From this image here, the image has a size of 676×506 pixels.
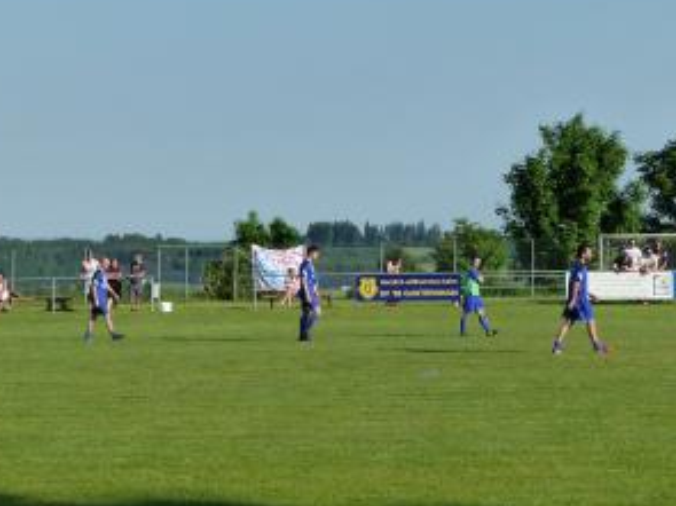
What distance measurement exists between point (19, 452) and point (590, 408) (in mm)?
6665

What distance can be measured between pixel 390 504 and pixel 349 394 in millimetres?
9575

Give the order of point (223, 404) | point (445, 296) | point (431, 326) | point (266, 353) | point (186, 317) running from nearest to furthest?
point (223, 404) < point (266, 353) < point (431, 326) < point (186, 317) < point (445, 296)

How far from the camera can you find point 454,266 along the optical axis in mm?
74141

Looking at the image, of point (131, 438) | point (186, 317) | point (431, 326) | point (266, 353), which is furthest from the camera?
point (186, 317)

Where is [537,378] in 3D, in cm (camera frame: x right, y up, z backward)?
(276, -174, -2522)

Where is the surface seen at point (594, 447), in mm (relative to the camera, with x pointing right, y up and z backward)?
(2301, -1746, -16351)

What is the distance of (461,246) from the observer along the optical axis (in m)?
77.3

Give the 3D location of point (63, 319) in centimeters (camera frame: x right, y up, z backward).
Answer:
(-805, -194, -5383)

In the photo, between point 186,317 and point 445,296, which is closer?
point 186,317

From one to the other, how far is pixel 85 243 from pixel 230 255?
27.8 ft

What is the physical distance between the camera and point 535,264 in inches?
2885

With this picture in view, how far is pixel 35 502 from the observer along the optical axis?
13.5 m

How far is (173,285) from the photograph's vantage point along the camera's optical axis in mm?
72400

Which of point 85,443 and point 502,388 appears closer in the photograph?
point 85,443

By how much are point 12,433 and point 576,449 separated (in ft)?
19.2

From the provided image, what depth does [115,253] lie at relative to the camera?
75254mm

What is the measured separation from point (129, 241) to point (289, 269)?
11.7 metres

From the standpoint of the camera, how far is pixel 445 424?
61.3ft

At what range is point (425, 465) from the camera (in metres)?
15.2

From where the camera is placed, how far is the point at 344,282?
237ft

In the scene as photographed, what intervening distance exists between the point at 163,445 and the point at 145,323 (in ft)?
107

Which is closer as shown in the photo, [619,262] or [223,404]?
[223,404]
